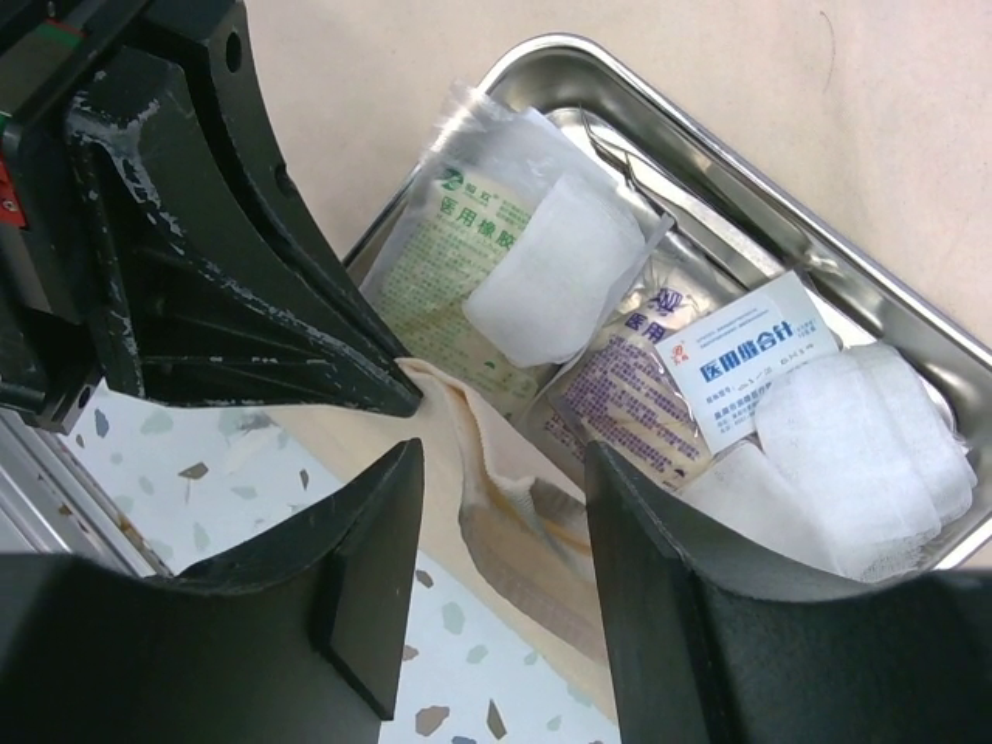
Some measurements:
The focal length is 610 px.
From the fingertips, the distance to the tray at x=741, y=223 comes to 16.4 centimetres.
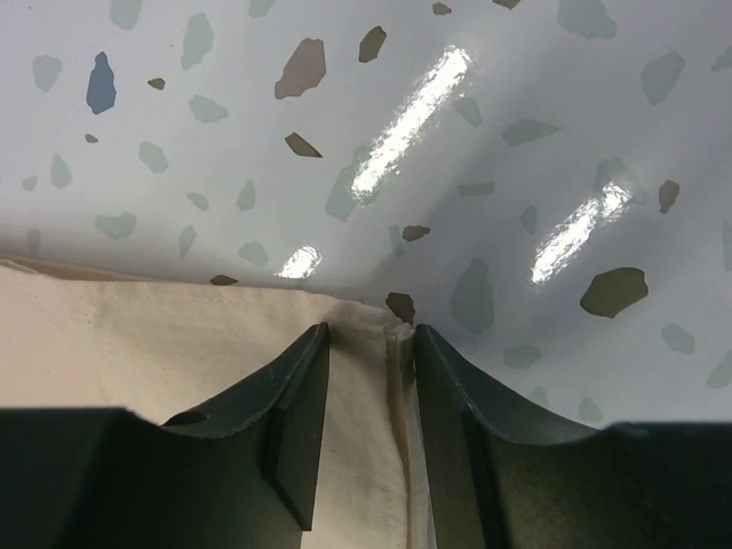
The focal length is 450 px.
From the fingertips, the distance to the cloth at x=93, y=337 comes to 11.2 centimetres.
